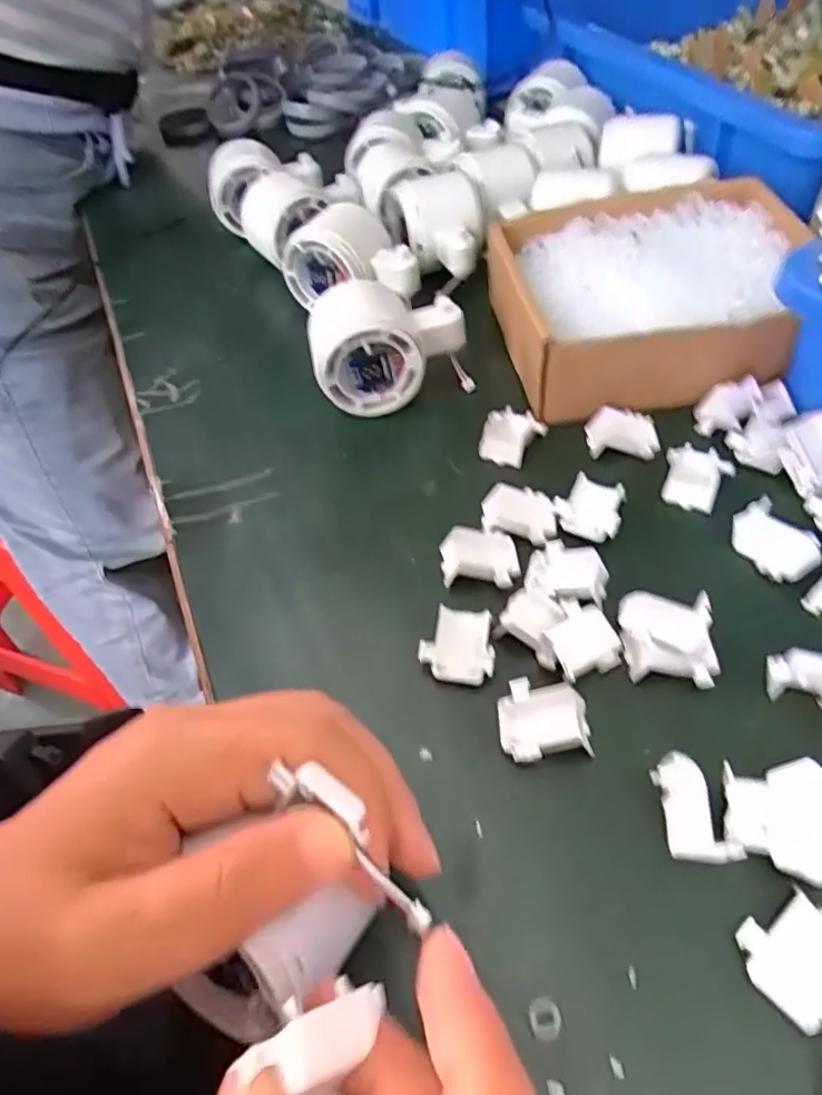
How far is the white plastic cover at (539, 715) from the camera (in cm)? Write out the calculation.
Edges: (497, 725), (589, 726)
Physical span ≈ 3.4 cm
Span in the image = √((589 - 497)² + (726 - 725)²) = 92 px
Focal length ≈ 670 px
Distance from the camera = focal length · physical span / span in the image = 670 · 3.4 / 92 = 24.8 cm
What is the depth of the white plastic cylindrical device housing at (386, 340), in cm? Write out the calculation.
Edges: (307, 341), (466, 341)
Physical span ≈ 8.9 cm
Span in the image = 466 - 307 = 159 px
Distance from the camera = focal length · physical span / span in the image = 670 · 8.9 / 159 = 37.5 cm
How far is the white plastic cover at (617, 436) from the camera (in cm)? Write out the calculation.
Edges: (585, 433), (657, 433)
Physical span ≈ 3.7 cm
Span in the image = 657 - 585 = 72 px
Distance from the camera = focal length · physical span / span in the image = 670 · 3.7 / 72 = 34.4 cm
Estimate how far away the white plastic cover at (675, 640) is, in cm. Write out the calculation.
Edges: (620, 639), (711, 639)
Physical span ≈ 3.6 cm
Span in the image = 711 - 620 = 91 px
Distance from the camera = focal length · physical span / span in the image = 670 · 3.6 / 91 = 26.5 cm
